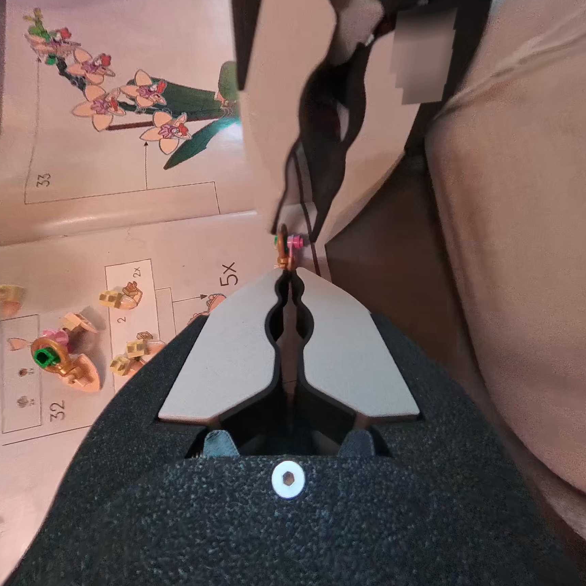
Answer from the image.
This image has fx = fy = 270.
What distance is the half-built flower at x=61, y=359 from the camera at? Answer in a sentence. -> Its depth is about 126 millimetres.
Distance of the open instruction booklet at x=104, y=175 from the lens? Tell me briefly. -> 154 millimetres.
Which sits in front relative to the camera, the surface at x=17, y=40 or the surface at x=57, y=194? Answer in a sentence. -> Pretty sure it's the surface at x=57, y=194.
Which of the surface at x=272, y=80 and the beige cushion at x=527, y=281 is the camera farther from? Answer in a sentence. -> The beige cushion at x=527, y=281 lies farther out.
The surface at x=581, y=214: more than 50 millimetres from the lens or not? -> Yes
